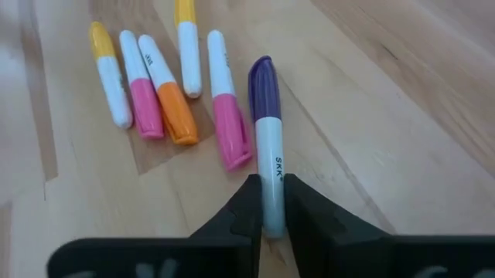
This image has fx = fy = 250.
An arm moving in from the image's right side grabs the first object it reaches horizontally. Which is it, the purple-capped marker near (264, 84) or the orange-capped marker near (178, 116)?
the purple-capped marker
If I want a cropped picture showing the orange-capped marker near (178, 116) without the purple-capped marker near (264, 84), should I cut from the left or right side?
right
